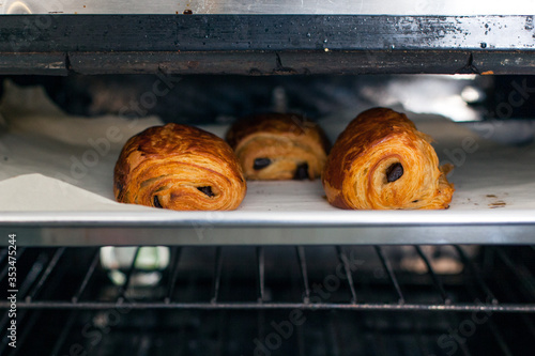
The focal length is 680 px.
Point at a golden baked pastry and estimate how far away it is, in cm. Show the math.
Pixel: (179, 170)
Opposite edges: (116, 164), (244, 179)
Size in pixels = √((244 − 116)² + (179 − 164)²) = 129 px
Real size ≈ 8.5 cm
Distance = focal length × real size ÷ size in pixels = 680 × 8.5 ÷ 129 = 44.8 cm
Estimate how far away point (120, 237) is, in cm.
38.2
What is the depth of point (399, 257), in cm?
54.2
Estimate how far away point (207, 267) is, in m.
0.54
